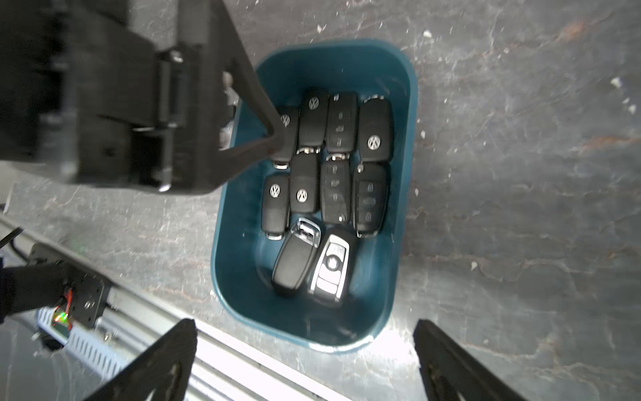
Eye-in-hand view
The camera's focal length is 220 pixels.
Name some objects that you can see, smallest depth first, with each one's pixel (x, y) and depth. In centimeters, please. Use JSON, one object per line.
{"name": "black car key fob", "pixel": [370, 181], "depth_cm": 22.1}
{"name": "black car key fob", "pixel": [329, 284], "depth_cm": 22.5}
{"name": "black car key fob", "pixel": [375, 138], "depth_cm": 22.7}
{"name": "black car key fob", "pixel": [335, 182], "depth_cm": 23.4}
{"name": "black car key fob", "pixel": [340, 135], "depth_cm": 24.0}
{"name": "black car key fob", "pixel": [297, 254], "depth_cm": 24.2}
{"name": "black car key fob", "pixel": [303, 191], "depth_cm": 24.4}
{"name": "blue plastic bin", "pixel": [243, 259], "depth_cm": 24.7}
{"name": "black car key fob", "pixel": [275, 214], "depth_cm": 25.1}
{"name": "black car key fob", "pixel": [313, 115], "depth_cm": 25.2}

